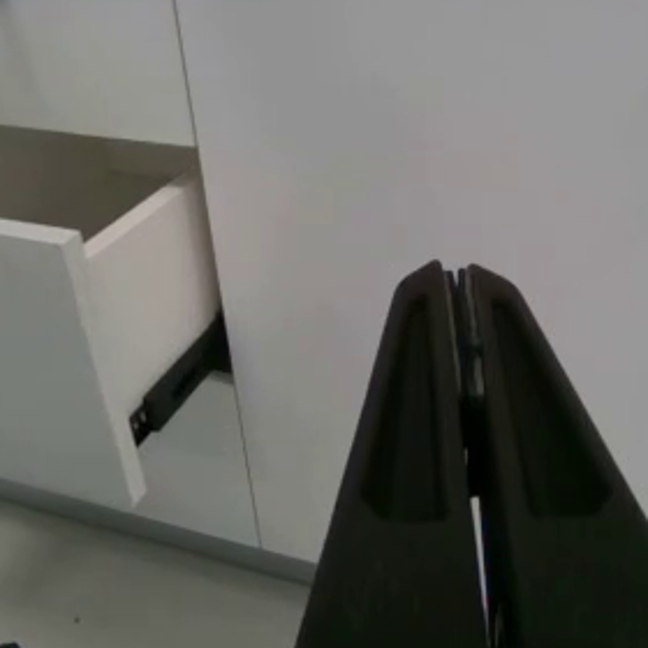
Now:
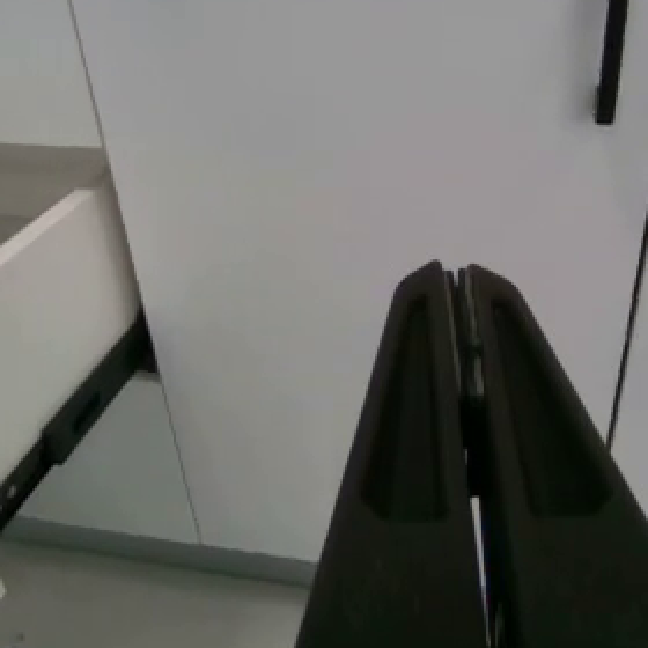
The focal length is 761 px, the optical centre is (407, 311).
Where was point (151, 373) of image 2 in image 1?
[226, 375]
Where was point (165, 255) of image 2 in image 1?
[249, 259]
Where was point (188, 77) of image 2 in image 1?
[287, 80]
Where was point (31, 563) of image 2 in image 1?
[95, 548]
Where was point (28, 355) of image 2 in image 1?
[107, 352]
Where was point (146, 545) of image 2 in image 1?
[207, 542]
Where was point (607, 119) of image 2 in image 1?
out of view
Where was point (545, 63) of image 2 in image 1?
out of view
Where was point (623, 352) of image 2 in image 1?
out of view
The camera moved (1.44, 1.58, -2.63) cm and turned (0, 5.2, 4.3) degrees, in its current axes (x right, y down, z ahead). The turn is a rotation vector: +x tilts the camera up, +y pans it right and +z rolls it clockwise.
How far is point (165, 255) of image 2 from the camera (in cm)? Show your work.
Match in image 1: (249, 259)
Lens distortion: small
With the camera's turn undone = (249, 259) rotated by (0, -5.2, -4.3) degrees = (172, 273)
Shift in y = 273 - 255 = 18 px
Pixels from centre = 273 - 311 = -38 px
Depth = (focal length * move down - pixels from centre * move ahead) / shift = (761 * 1.58 - (-38) * (-2.63)) / 18 = (1202.38 - 99.94) / 18 = 1102.44 / 18 = 61.2 cm
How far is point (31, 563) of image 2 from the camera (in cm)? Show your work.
Match in image 1: (95, 548)
Lens distortion: small
With the camera's turn undone = (95, 548) rotated by (0, -5.2, -4.3) degrees = (31, 584)
Shift in y = 584 - 563 = 21 px
Pixels from centre = 584 - 311 = 273 px
Depth = (focal length * move down - pixels from centre * move ahead) / shift = (761 * 1.58 - 273 * (-2.63)) / 21 = (1202.38 - (-717.99)) / 21 = 1920.37 / 21 = 91.4 cm
